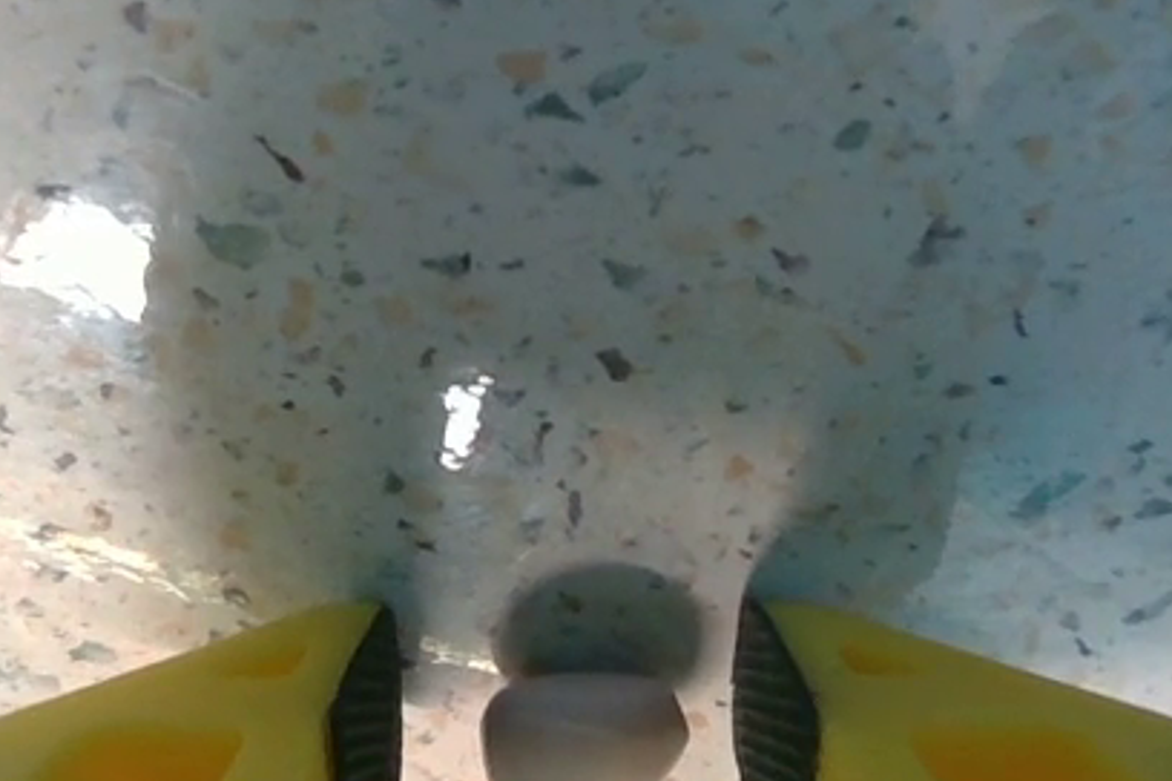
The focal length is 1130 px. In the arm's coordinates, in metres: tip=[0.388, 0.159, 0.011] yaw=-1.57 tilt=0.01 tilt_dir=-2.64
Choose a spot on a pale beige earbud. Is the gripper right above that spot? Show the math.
Pale beige earbud: pixel (581, 745)
Going straight down, the gripper lands at: (566, 655)
Error right in the picture ≈ 0.001 m
Error up in the picture ≈ -0.001 m
Picture right, in the arm's axes = (cos(yaw), sin(yaw)) = (cos(-1.57), sin(-1.57)) = (0.001, -1.000)
Picture up, in the arm's axes = (-sin(yaw), cos(yaw)) = (1.000, 0.001)
Move = error right × picture right + error up × picture up = 0.001 × (0.001, -1.000) + (-0.001) × (1.000, 0.001) = (-0.001, -0.001) m
New position = tip + move = (0.388, 0.159) + (-0.001, -0.001) = (0.387, 0.158) m
Distance to move = √((-0.001)² + (-0.001)²) = 0.001 m
Lined up (within 0.02 m)? 0.001 < 0.02, so yes
